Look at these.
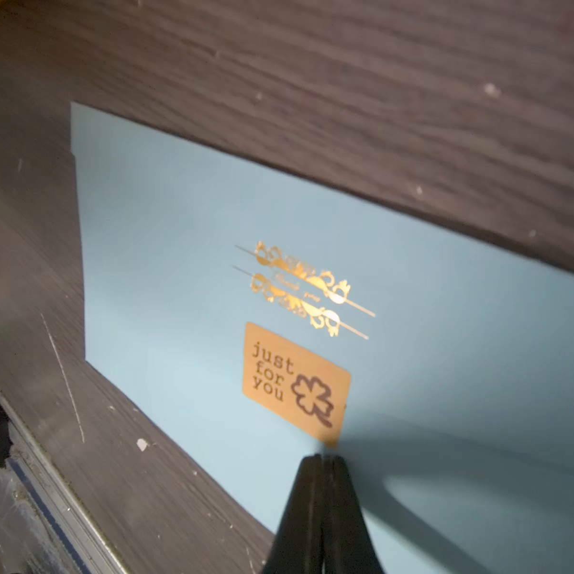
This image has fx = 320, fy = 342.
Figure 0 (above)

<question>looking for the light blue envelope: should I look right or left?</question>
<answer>Right</answer>
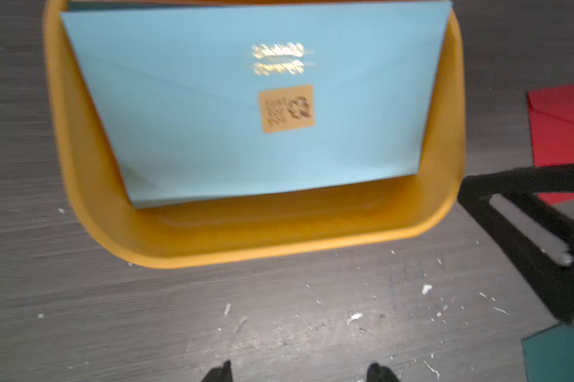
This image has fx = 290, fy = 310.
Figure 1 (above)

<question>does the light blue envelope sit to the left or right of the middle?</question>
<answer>Left</answer>
